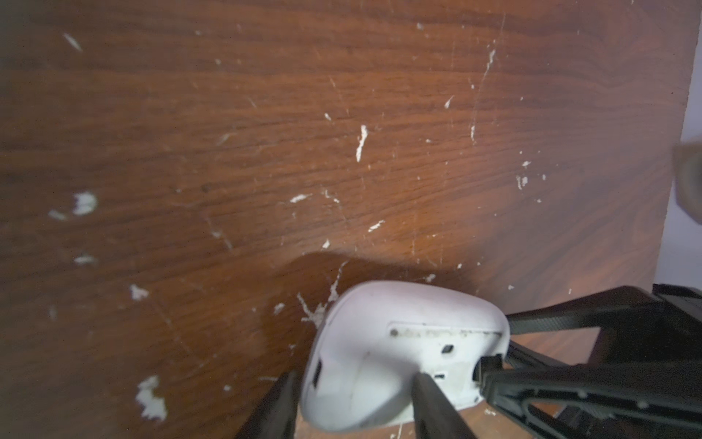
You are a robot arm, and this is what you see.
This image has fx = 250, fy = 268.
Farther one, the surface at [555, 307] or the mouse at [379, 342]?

the surface at [555, 307]

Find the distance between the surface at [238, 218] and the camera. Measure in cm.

8.4 cm

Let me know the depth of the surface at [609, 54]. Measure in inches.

9.1 in

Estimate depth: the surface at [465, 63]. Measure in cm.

13.6 cm

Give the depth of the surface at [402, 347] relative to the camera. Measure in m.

0.093 m

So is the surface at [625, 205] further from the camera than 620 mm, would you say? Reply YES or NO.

NO

